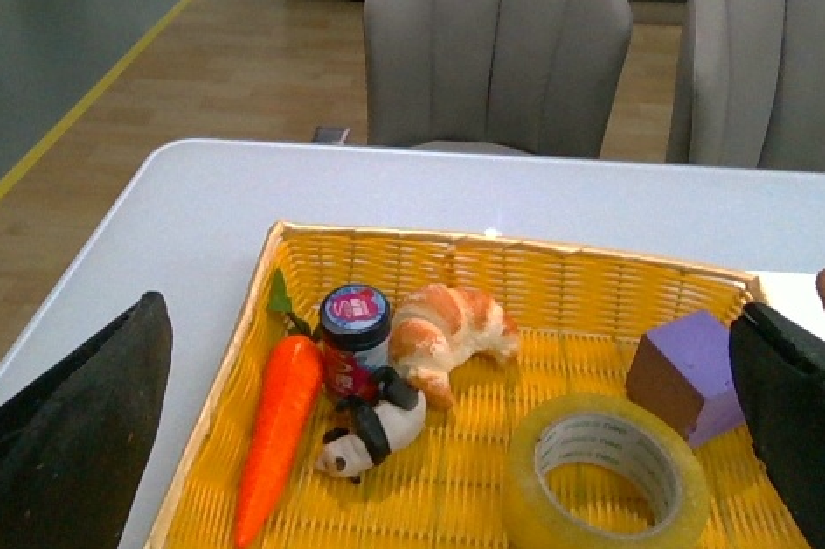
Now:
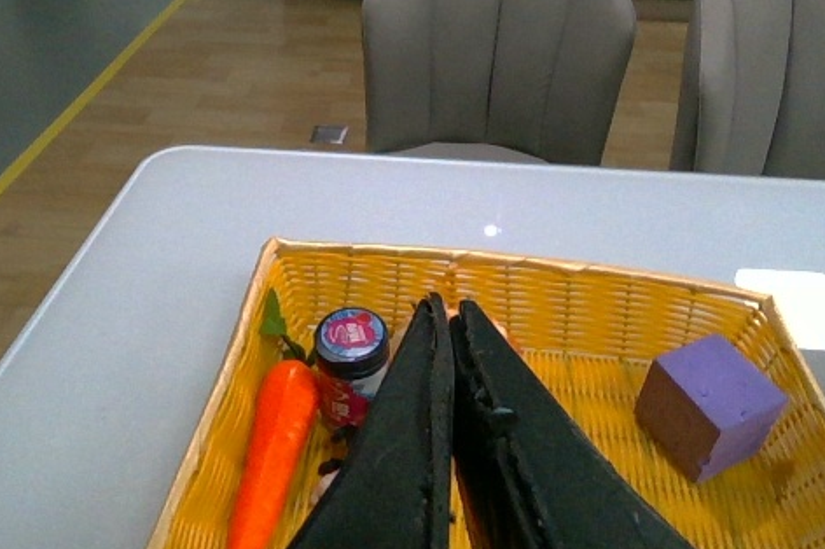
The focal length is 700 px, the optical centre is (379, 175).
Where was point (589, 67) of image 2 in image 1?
[586, 65]
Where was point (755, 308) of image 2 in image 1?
[742, 288]
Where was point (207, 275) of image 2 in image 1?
[214, 260]
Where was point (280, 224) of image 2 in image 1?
[284, 213]
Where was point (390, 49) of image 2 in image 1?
[391, 48]
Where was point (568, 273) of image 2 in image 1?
[563, 255]
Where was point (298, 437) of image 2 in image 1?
[303, 407]
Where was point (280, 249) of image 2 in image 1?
[286, 231]
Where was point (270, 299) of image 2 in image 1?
[276, 279]
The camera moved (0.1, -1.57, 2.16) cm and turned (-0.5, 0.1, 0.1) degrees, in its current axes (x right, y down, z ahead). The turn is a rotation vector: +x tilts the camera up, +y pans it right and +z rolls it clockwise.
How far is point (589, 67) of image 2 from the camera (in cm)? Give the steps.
Match in image 1: (586, 65)
Lens distortion: small
Without the rotation = (586, 65) rotated by (0.5, -0.1, -0.1) degrees = (585, 58)
Disparity in y = 58 - 67 = -9 px, too small to triangulate
Depth ≈ 102.5 cm
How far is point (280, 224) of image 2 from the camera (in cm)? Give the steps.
Match in image 1: (284, 213)
Lens distortion: small
Without the rotation = (284, 213) rotated by (0.5, -0.1, -0.1) degrees = (283, 207)
Disparity in y = 207 - 224 = -17 px
Pixels from centre = 207 - 175 = 32 px
Depth = (focal length × move down - pixels from centre × move ahead) / disparity = (700 × (-1.57) - 32 × 2.16) / (-17) = (-1099 - 69.12) / (-17) = -1168.12 / (-17) = 68.7 cm
